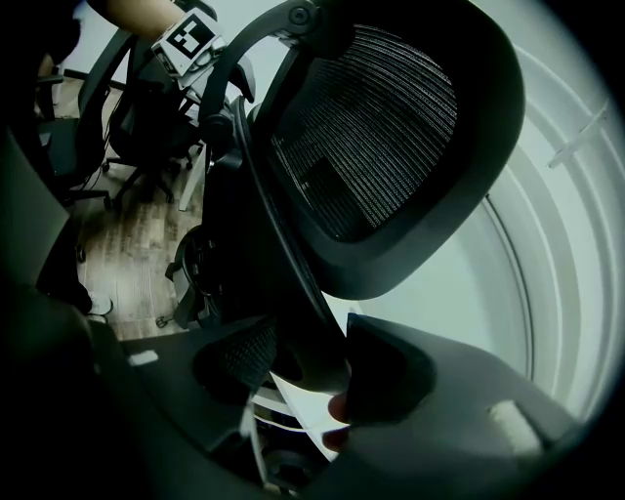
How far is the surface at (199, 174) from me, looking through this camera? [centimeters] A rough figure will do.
73 centimeters
